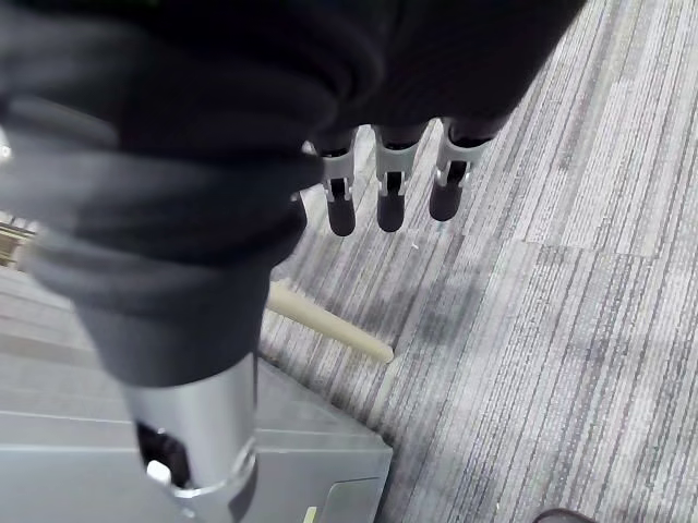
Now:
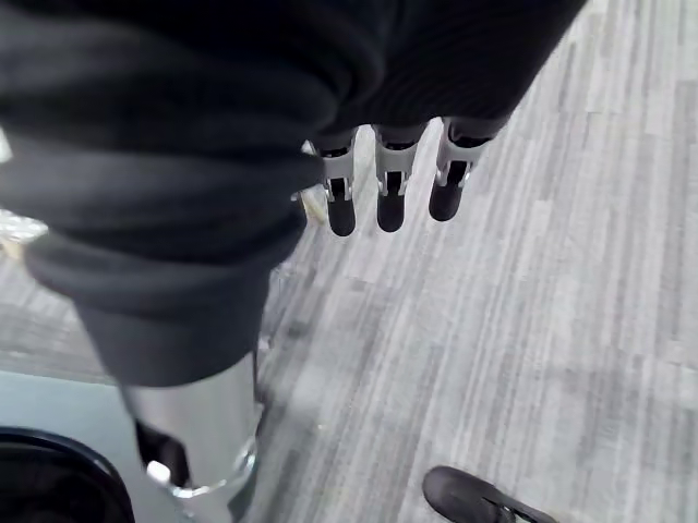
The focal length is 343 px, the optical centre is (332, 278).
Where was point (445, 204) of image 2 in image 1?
on the gripper
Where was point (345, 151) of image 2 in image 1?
on the gripper
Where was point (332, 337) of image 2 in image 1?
[509, 344]
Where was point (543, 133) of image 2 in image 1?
out of view
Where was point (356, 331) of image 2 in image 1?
[560, 336]
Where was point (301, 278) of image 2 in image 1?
[441, 248]
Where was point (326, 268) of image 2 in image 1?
[485, 229]
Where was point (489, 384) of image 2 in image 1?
out of view
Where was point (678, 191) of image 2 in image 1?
out of view
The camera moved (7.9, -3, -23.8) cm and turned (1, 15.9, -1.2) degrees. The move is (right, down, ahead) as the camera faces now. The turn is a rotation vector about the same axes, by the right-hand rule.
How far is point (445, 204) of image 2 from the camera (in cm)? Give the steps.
Same point in image 1: it moves with the camera, so can't triangulate
Estimated depth ≈ 16.8 cm
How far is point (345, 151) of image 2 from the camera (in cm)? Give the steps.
Same point in image 1: it moves with the camera, so can't triangulate
Estimated depth ≈ 14.1 cm
